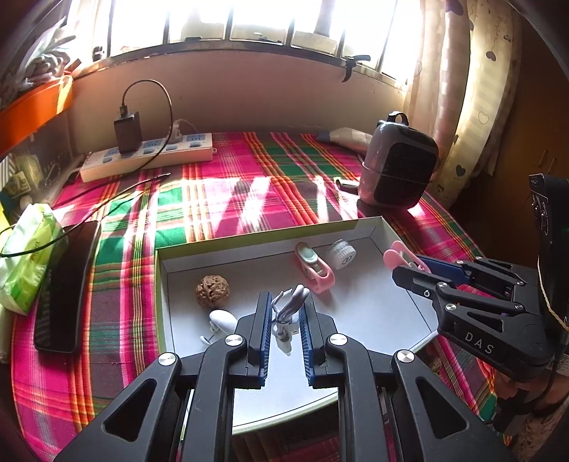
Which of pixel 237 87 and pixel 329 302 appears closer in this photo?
pixel 329 302

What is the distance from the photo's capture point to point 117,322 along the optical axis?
0.141 m

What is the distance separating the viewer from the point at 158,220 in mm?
226

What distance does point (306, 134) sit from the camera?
0.491 m

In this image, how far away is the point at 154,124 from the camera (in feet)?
1.247

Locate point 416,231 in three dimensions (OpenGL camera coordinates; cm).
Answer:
(20.8, 1.7, -30.0)

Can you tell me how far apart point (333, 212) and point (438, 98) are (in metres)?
0.423

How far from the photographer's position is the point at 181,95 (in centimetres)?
36.0

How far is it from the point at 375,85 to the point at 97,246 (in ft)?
2.345

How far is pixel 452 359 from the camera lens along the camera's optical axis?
0.161m

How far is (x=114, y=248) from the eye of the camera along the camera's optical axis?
7.40 inches

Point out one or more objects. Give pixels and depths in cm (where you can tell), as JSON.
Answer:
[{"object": "dark grey heater", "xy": [400, 167], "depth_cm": 25.9}, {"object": "white ribbed cap", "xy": [341, 253], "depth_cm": 20.4}, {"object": "white earpiece", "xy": [223, 320], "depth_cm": 14.2}, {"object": "black smartphone", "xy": [66, 284]}, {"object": "white power strip", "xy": [148, 154], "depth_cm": 28.6}, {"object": "tissue pack", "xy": [27, 256]}]

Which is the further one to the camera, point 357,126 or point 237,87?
point 357,126

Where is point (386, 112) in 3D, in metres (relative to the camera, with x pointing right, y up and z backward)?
(0.317, 0.401, -0.541)

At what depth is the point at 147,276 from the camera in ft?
0.582

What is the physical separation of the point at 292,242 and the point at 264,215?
6.4 centimetres

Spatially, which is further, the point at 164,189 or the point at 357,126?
the point at 357,126
